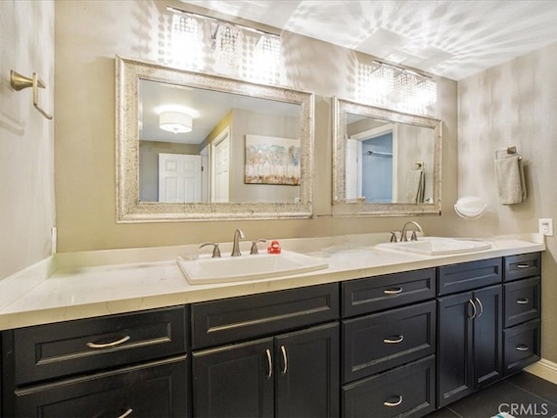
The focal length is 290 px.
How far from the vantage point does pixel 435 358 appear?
1560 mm

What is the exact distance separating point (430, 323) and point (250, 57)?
185 cm

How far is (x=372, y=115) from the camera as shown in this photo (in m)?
2.22

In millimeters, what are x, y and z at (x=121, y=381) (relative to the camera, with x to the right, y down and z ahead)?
(-497, 546, 892)

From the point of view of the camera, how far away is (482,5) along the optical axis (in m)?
1.69

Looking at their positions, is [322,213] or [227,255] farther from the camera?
[322,213]

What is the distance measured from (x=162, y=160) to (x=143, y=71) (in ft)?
1.52

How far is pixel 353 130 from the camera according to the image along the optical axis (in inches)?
83.5

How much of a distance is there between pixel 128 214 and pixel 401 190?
2.02 meters

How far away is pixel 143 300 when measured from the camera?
92 centimetres

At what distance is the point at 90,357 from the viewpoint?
33.7 inches

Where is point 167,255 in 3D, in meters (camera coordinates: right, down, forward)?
(-0.60, 0.25, 1.52)

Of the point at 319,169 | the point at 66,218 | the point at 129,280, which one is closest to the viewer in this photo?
the point at 129,280

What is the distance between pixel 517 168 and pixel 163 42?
100 inches

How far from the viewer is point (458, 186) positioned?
266 centimetres

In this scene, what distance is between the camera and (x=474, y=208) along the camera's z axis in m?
2.38

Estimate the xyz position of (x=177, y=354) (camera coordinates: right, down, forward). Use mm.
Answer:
(-348, 502, 972)

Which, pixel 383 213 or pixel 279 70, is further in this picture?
pixel 383 213

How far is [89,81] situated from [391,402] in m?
2.18

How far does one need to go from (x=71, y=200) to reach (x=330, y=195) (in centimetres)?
153

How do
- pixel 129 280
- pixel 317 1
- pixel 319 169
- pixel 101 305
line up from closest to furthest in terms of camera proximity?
1. pixel 101 305
2. pixel 129 280
3. pixel 317 1
4. pixel 319 169

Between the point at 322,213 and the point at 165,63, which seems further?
the point at 322,213

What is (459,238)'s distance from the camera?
7.99 feet
